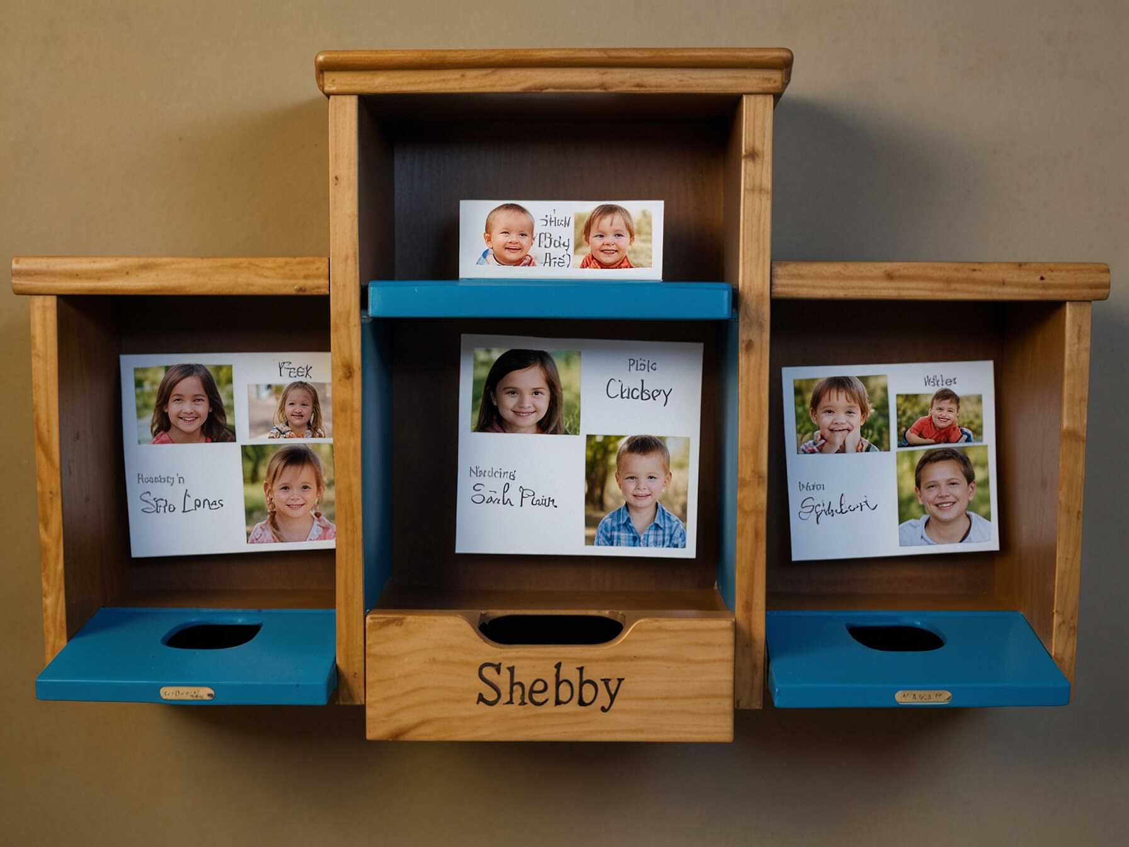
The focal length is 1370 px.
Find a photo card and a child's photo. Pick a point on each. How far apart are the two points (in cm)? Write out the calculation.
Photo card: at (577, 446), depth ≈ 99.4 cm
Child's photo: at (636, 490), depth ≈ 99.9 cm
Difference in the image plane ≈ 5.3 cm
Depth difference = 99.9 - 99.4 = 0.5 cm
Distance = √(difference in the image plane² + depth difference²) = √(5.3² + 0.5²) = 5.3 cm
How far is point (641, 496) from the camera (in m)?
0.999
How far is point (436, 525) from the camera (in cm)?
101.7
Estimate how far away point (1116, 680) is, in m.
1.042
